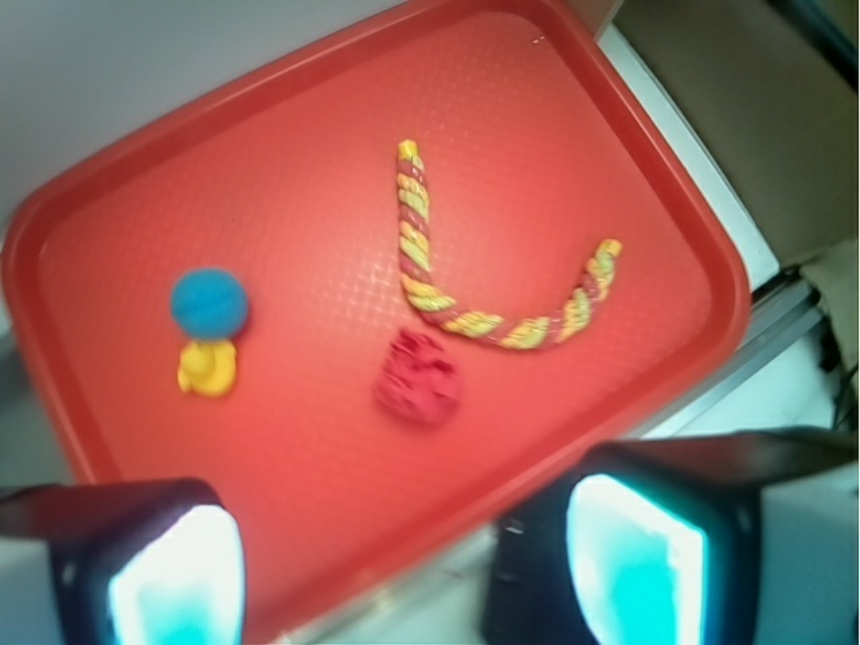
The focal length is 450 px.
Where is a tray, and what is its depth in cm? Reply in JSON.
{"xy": [264, 180], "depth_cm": 25.9}
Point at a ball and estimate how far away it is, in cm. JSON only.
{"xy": [207, 301], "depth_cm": 22.4}
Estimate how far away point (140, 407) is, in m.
0.24
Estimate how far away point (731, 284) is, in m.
0.26
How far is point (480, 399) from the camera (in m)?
0.25
